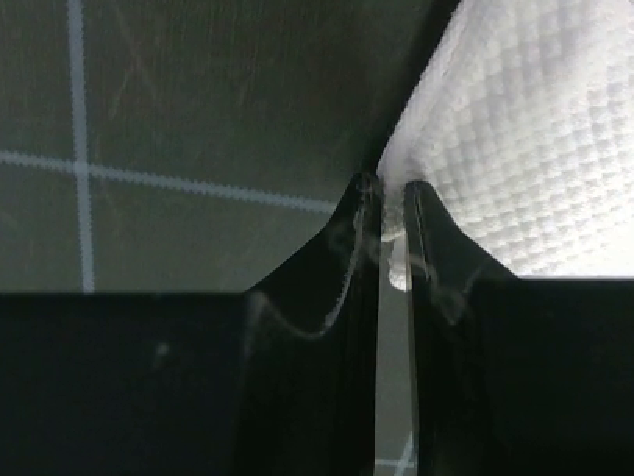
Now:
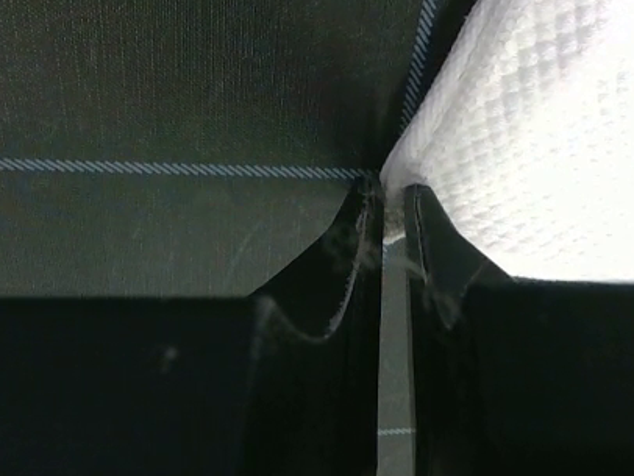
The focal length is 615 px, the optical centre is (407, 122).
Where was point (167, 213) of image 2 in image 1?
[279, 239]
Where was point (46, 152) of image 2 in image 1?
[186, 173]
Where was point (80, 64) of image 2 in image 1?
[229, 103]
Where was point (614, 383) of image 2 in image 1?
on the gripper
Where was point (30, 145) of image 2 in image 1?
[174, 166]
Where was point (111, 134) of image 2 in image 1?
[244, 166]
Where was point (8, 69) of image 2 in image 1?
[169, 100]
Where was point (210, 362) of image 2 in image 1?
on the gripper
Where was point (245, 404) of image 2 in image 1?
on the gripper
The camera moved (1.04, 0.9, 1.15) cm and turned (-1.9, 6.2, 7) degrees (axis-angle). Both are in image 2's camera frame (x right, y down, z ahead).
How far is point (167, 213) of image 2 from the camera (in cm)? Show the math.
Same point in image 1: (279, 239)
Lens distortion: small
Corrected for the turn = (279, 239) rotated by (1.9, -6.2, -7) degrees = (223, 240)
Shift in x = 223 - 167 = 56 px
Pixels from centre = 223 - 407 = -184 px
Depth = (focal length * move right - pixels from centre * move ahead) / shift = (615 * 1.04 - (-184) * 1.15) / 56 = (639.6 - (-211.6)) / 56 = 851.2 / 56 = 15.2 cm
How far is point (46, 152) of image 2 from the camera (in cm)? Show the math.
Same point in image 1: (186, 173)
Lens distortion: small
Corrected for the turn = (186, 173) rotated by (1.9, -6.2, -7) degrees = (116, 186)
Shift in x = 116 - 46 = 70 px
Pixels from centre = 116 - 407 = -291 px
Depth = (focal length * move right - pixels from centre * move ahead) / shift = (615 * 1.04 - (-291) * 1.15) / 70 = (639.6 - (-334.65)) / 70 = 974.25 / 70 = 13.9 cm
